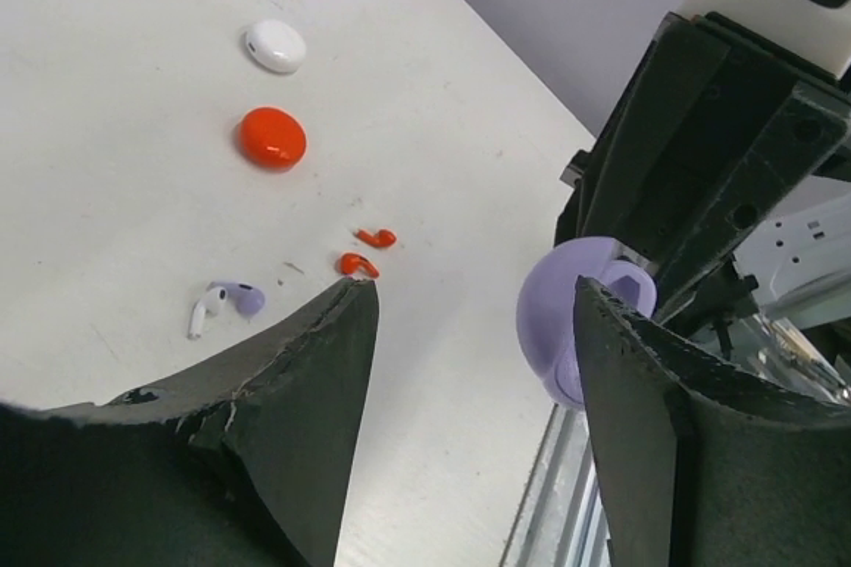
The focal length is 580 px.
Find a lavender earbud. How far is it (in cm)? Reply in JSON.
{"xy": [246, 295], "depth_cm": 35.1}
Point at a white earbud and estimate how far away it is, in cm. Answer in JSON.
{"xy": [210, 303], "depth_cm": 33.9}
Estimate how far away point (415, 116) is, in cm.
56.4
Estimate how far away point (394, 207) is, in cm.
48.5
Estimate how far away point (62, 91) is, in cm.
35.5
